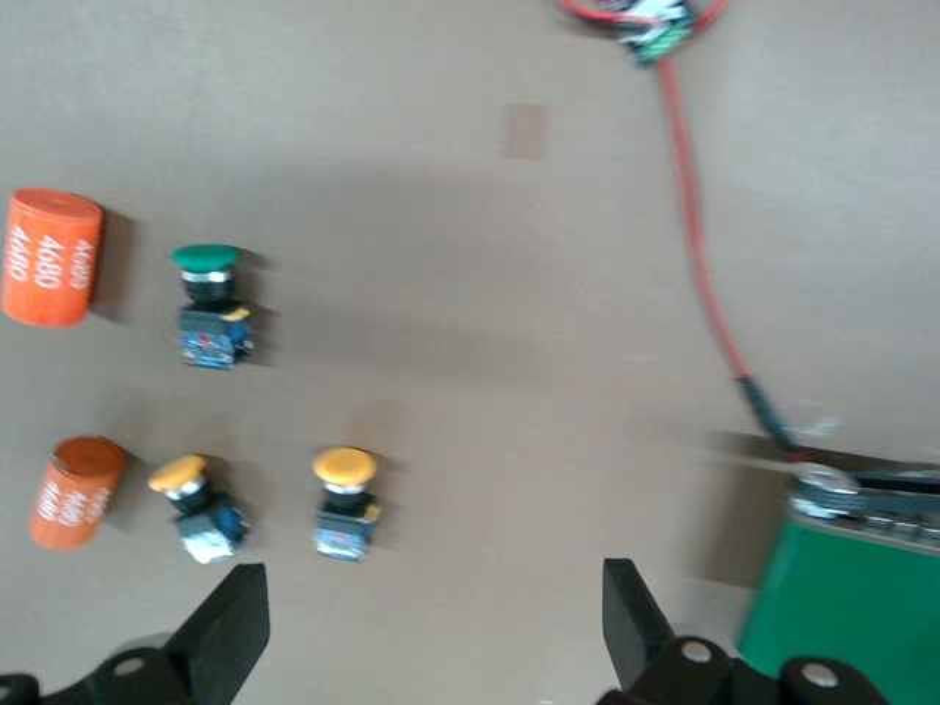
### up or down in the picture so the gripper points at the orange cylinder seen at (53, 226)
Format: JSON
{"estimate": "up"}

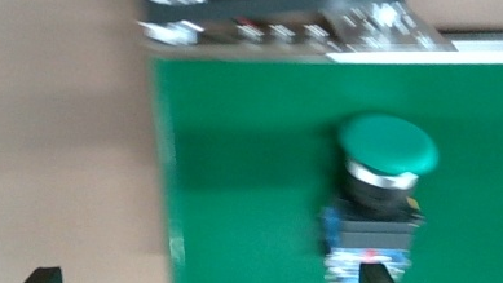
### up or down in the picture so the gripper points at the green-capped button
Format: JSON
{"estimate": "up"}

